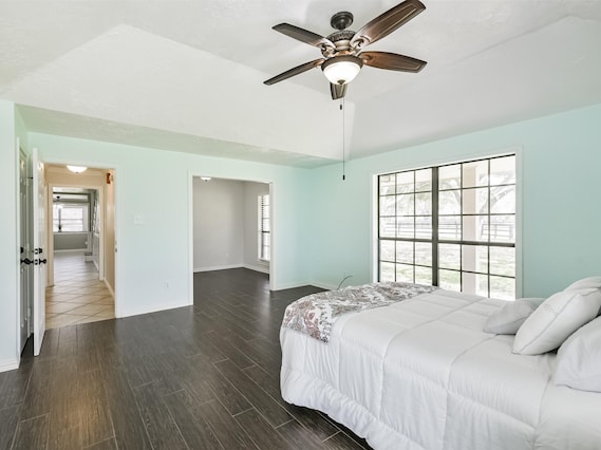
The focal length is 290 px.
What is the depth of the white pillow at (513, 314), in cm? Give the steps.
Opposite edges: (483, 330), (543, 299)
Physical span ~ 39.0 cm
Span in pixels = sqrt((543 - 483)**2 + (330 - 299)**2) = 68 px
Depth = focal length * physical span / span in pixels = 290 * 39.0 / 68 = 166.3 cm
